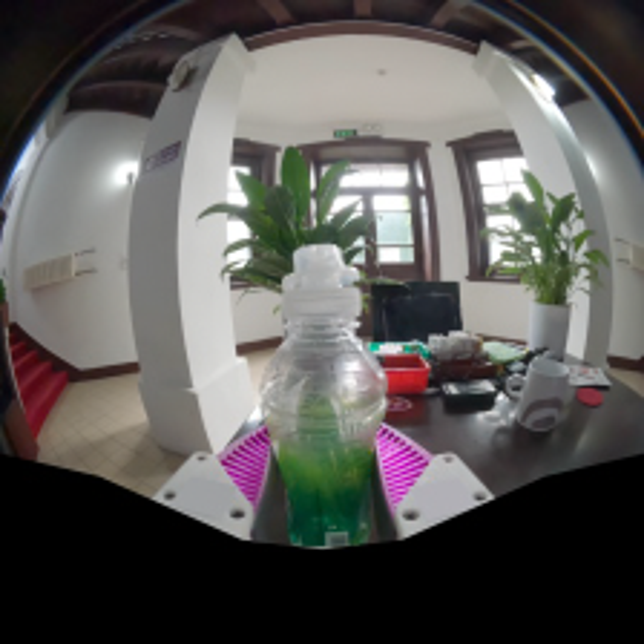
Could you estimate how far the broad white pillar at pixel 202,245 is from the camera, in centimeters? 103.2 centimeters
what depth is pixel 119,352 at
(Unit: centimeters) 222.2 centimeters
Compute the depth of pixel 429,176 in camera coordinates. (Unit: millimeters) 2908 millimeters
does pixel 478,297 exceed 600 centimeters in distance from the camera No
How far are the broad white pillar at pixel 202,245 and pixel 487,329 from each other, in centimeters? 351.7 centimeters
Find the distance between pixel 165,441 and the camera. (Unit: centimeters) 104.9 centimeters
